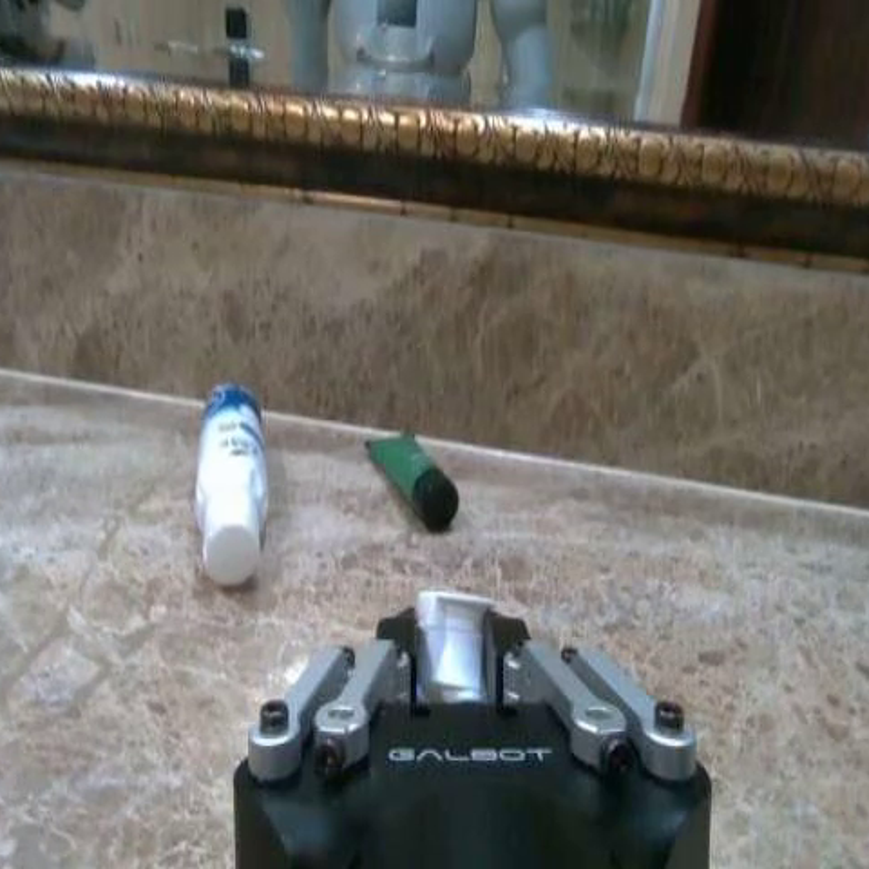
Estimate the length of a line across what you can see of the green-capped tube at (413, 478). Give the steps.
True size ≈ 2.9 cm
Endpoints: (397, 492), (433, 462)
Apparent size = √((433 − 397)² + (492 − 462)²) = 47 px
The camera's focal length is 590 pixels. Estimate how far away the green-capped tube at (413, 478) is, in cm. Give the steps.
Distance from the camera = focal length × true size / apparent size = 590 × 2.9 / 47 = 36.4 cm
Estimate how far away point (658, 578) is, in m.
0.33
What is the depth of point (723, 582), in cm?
33.5
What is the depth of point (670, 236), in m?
0.40
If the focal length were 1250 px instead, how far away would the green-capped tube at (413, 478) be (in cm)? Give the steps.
Distance from the camera = focal length × true size / apparent size = 1250 × 2.9 / 47 = 77.1 cm
